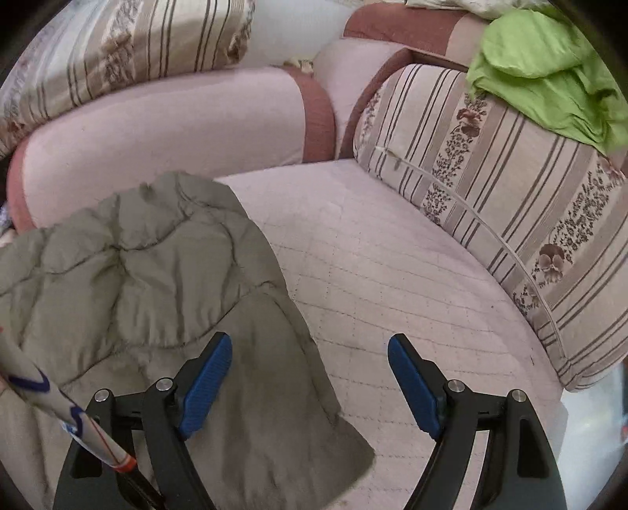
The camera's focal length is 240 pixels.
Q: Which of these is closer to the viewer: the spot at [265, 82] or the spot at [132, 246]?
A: spot at [132, 246]
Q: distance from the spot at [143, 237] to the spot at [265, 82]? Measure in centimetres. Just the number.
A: 43.8
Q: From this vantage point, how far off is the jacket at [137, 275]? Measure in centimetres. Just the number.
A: 14.2
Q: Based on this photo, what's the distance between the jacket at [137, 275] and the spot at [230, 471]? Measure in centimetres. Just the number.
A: 14.1
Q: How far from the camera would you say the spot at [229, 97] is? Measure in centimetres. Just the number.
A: 35.5
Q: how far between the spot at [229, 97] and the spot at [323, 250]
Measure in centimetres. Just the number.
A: 35.5
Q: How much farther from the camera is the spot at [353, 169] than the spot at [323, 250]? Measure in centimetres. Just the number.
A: 20.9
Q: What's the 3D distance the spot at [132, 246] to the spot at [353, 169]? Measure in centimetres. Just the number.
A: 47.6
